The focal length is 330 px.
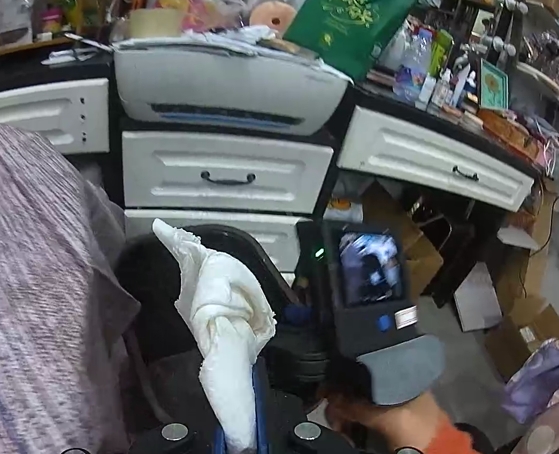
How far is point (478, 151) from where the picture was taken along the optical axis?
30.61 inches

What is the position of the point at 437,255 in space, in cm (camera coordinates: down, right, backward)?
(8.2, 57.9, -110.2)

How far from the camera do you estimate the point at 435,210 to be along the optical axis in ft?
3.82

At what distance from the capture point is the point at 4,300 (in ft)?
0.41

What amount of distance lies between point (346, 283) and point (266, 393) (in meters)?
0.11

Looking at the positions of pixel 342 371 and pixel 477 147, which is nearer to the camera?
pixel 342 371

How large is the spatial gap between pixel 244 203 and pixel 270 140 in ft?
0.52

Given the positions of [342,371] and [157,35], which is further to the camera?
[157,35]

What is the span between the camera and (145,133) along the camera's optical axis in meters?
0.57

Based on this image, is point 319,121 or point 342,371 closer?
point 342,371

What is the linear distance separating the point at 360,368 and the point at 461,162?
2.702 ft

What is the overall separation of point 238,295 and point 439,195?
1260 millimetres

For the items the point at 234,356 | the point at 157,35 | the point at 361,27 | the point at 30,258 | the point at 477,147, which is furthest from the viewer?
the point at 477,147

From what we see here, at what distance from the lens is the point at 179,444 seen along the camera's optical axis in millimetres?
63

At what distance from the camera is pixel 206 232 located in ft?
1.57

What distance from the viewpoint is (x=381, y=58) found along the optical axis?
2.802ft

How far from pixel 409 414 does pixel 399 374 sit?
26 mm

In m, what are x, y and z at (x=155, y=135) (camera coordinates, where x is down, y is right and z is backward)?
(-0.183, -0.229, -0.580)

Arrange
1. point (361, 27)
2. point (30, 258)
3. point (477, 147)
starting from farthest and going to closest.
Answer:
point (477, 147) → point (361, 27) → point (30, 258)

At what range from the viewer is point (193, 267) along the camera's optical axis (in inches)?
5.25

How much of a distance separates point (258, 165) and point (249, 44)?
25.4cm

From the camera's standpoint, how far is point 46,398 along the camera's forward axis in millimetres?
95

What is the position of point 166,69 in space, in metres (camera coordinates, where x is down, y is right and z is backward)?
(-0.270, -0.177, -0.482)
